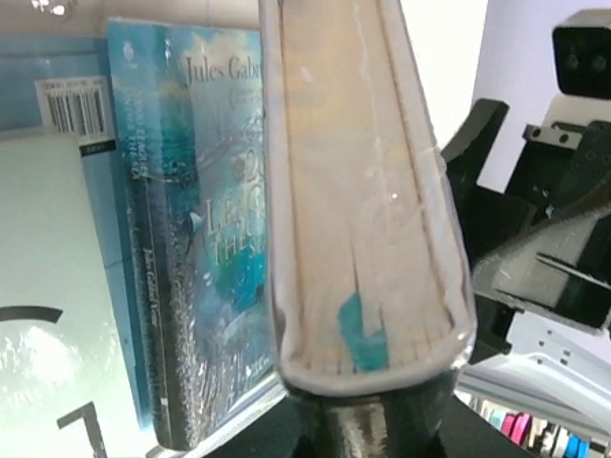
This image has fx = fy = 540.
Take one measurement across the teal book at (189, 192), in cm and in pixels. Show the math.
Physical size ≈ 21.4 cm
Edge pixels: (183, 26), (199, 442)
Apparent size = √((199 - 183)² + (442 - 26)²) = 416 px
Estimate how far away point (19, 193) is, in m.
0.19
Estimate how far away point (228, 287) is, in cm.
30.0
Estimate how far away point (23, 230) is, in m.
0.20
